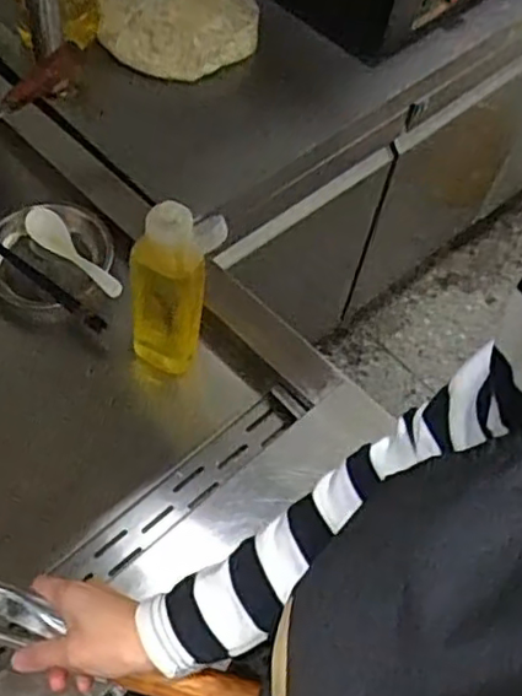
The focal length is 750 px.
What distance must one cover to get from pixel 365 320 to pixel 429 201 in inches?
12.29

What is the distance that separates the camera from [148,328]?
0.77 metres

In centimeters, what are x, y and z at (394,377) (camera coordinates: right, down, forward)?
(28.6, 6.6, 168.4)

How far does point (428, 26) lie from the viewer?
103.6 cm

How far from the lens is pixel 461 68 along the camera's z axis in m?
1.11

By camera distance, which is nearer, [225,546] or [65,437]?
[225,546]

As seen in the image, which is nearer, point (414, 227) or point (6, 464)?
point (6, 464)

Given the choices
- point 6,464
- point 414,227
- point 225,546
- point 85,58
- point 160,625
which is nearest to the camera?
point 160,625

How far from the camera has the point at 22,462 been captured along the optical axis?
75.6 centimetres

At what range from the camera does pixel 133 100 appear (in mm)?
964

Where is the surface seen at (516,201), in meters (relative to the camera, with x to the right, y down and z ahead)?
(0.605, -0.349, 1.907)

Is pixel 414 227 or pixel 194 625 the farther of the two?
pixel 414 227

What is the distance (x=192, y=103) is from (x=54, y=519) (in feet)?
1.85

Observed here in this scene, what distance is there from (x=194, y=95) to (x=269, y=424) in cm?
46.3

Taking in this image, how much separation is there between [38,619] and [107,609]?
5.8 centimetres

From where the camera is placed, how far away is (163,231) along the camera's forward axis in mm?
639

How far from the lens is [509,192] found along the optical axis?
1857mm

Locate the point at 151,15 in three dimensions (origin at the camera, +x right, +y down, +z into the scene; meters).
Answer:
(-0.141, -0.423, 0.958)

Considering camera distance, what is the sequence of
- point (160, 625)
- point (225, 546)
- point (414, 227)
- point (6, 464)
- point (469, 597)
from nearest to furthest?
1. point (469, 597)
2. point (160, 625)
3. point (225, 546)
4. point (6, 464)
5. point (414, 227)

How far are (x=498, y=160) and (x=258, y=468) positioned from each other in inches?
49.39

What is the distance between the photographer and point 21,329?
2.763 feet

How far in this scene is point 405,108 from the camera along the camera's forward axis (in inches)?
41.22

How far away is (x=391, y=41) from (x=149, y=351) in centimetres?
55.1
